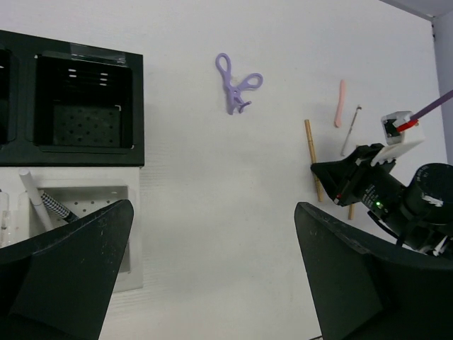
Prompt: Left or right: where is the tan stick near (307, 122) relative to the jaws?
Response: Right

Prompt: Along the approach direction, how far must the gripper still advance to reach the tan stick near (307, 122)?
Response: Around 31.1 centimetres

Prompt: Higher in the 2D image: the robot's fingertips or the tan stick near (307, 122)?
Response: The tan stick near (307, 122)

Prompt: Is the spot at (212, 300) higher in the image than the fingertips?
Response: No

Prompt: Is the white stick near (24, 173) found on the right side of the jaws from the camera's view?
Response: No

